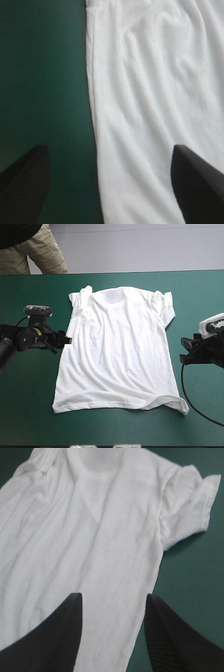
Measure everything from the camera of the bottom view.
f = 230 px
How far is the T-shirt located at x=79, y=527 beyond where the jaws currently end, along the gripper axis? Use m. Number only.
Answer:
0.321
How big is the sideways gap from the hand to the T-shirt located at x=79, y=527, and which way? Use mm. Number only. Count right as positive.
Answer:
-62
